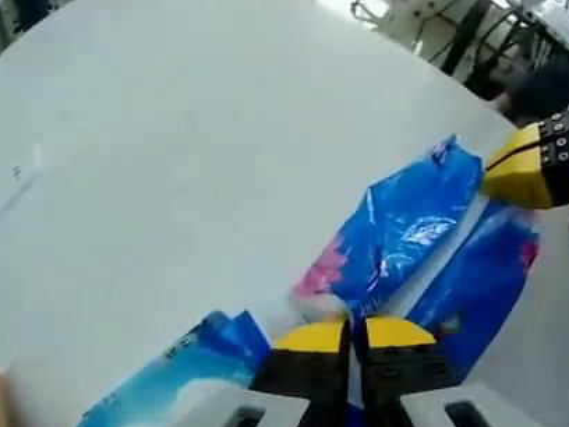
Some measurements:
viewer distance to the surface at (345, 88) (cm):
27.8
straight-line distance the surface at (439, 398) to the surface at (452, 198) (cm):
10.1
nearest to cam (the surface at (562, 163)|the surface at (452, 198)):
surface at (562, 163)
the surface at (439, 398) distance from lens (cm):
5.4
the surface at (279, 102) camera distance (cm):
26.8
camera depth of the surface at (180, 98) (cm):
27.3
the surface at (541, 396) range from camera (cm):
13.5
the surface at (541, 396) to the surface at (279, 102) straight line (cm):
36.0
